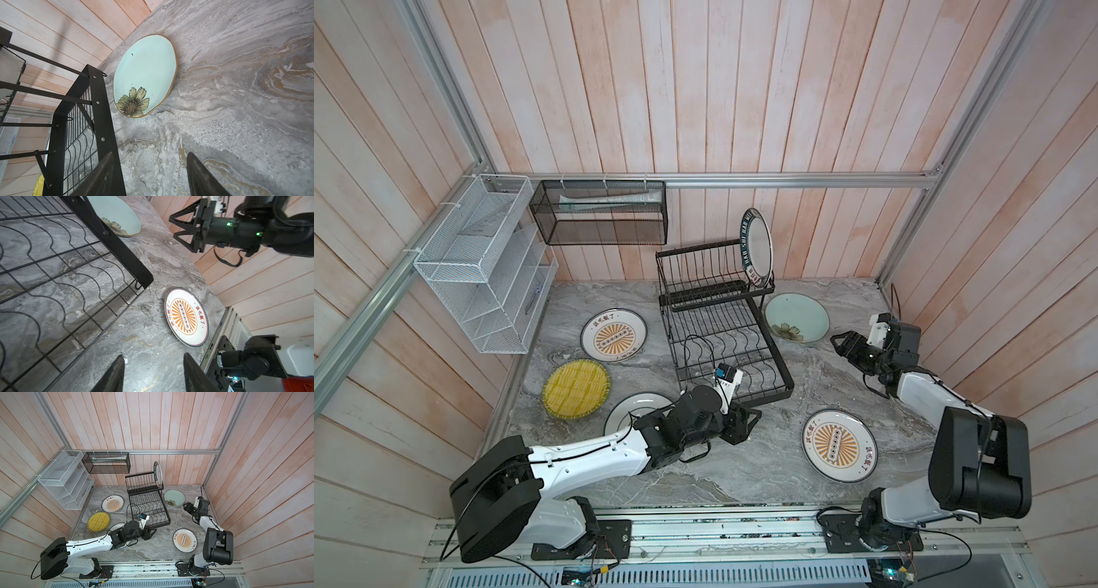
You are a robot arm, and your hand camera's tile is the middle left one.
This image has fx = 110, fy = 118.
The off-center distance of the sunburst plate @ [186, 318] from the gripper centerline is 10.6 cm right.
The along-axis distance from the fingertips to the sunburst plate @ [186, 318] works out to 22.0 cm.
